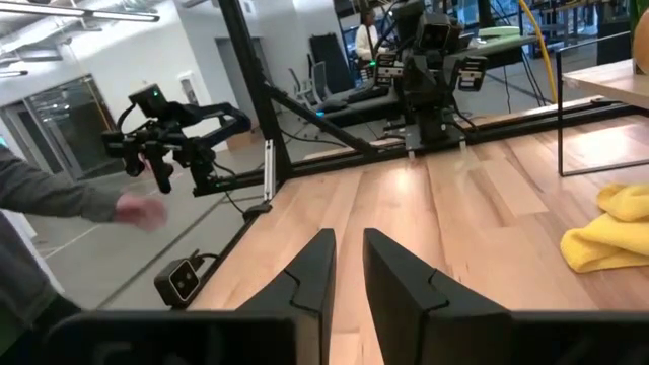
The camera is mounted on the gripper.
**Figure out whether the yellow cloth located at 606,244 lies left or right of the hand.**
Right

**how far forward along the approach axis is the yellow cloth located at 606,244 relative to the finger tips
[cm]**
17.2 centimetres

